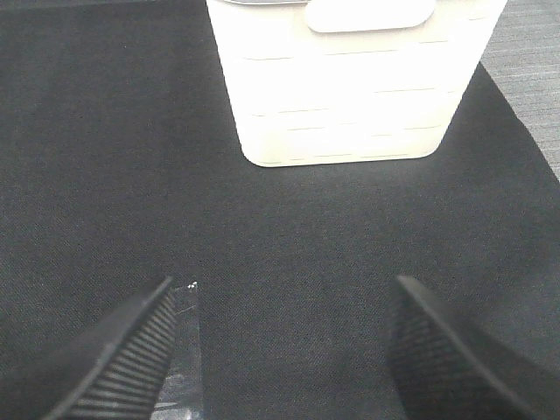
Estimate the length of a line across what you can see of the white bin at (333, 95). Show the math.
Physical size ≈ 20.6 cm
Opposite edges: (226, 83), (467, 83)
Size in pixels = 467 − 226 = 241 px
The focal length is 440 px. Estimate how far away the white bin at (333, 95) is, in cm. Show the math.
Depth = focal length × physical size / size in pixels = 440 × 20.6 / 241 = 37.6 cm
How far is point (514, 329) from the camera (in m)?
0.349
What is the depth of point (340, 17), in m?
0.317
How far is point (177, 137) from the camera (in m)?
0.490
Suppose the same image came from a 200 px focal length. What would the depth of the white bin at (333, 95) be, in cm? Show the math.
Depth = focal length × physical size / size in pixels = 200 × 20.6 / 241 = 17.1 cm
